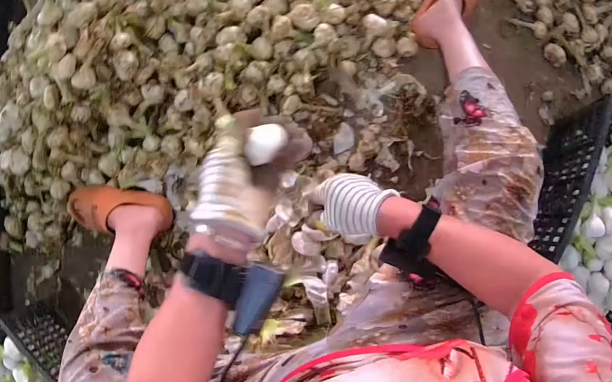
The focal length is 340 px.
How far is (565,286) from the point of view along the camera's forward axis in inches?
9.30

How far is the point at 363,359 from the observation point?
0.992 feet

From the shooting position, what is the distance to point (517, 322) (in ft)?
0.82

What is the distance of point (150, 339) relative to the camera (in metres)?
0.27

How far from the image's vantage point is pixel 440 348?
0.23 metres

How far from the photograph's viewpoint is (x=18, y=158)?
1.757 feet

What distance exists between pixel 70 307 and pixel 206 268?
0.70 metres

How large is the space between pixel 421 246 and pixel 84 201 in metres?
0.64

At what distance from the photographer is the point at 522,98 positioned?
0.65m

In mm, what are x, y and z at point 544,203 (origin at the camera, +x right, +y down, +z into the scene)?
(462, 24, 535)

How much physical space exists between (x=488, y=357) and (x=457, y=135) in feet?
1.14

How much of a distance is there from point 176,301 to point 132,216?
0.40 m

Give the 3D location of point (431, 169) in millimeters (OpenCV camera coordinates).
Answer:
(252, -44, 642)

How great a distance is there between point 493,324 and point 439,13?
0.59 m

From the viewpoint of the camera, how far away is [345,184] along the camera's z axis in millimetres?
395

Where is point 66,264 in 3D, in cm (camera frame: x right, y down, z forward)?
(-59.9, 18.4, 67.6)

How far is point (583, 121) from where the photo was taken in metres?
0.49
